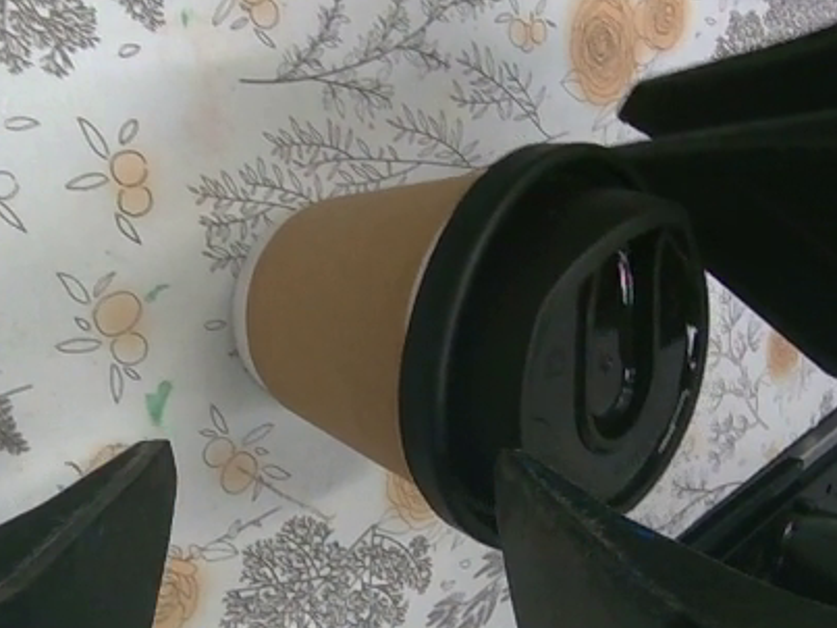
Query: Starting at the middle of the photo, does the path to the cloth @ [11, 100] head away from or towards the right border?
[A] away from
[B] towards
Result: [A]
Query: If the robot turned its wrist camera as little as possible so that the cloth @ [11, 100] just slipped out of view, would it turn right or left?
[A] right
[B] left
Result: [A]
